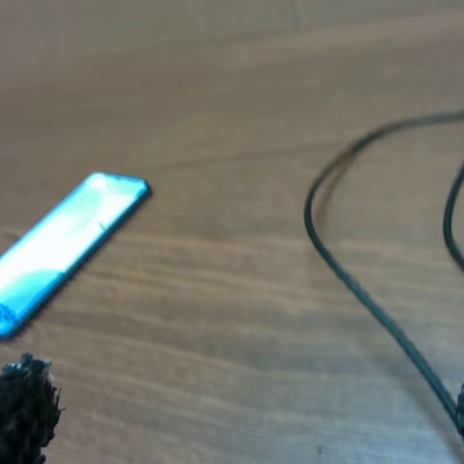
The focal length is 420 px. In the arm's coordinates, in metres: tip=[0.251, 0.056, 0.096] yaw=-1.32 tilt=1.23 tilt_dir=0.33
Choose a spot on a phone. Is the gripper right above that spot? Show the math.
Phone: at (10, 290)
Where the gripper would land: below the picture
Error right in the picture ≈ -0.213 m
Error up in the picture ≈ 0.137 m
Picture right, in the arm's axes = (cos(yaw), sin(yaw)) = (cos(-1.32), sin(-1.32)) = (0.248, -0.969)
Picture up, in the arm's axes = (-sin(yaw), cos(yaw)) = (0.969, 0.248)
Move = error right × picture right + error up × picture up = -0.213 × (0.248, -0.969) + 0.137 × (0.969, 0.248) = (0.080, 0.240) m
Target = tip + move = (0.251, 0.056) + (0.080, 0.240) = (0.331, 0.296) m
Distance to move = √(0.080² + 0.240²) = 0.253 m
Lined up (within 0.02 m)? 0.253 ≥ 0.02, so no
